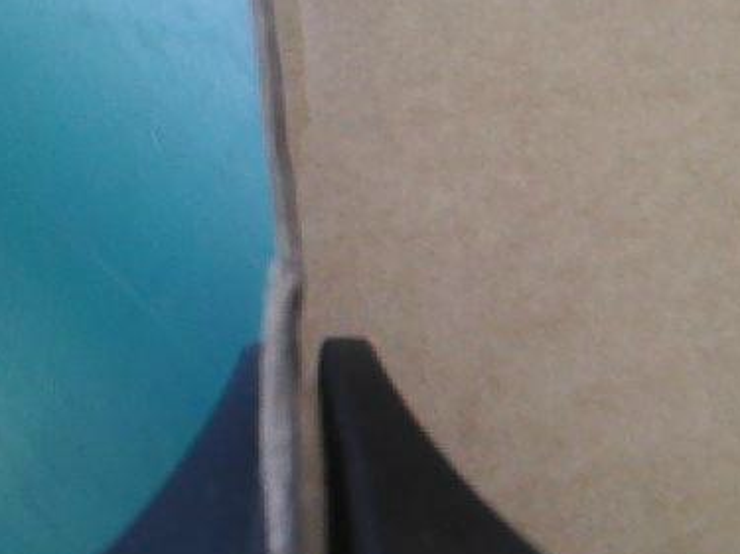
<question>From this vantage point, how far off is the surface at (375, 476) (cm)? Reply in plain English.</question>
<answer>The depth of the surface at (375, 476) is 8.8 cm.</answer>
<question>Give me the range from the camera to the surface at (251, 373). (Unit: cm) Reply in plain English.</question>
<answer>The camera sees the surface at (251, 373) at a depth of 10.6 cm.</answer>
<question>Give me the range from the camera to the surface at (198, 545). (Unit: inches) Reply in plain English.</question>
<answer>The camera sees the surface at (198, 545) at a depth of 3.0 in.</answer>
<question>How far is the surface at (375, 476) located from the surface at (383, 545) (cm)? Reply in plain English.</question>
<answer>A string stretched from the surface at (375, 476) to the surface at (383, 545) would measure 1.1 cm.</answer>
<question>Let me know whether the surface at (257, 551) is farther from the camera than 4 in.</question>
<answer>no</answer>
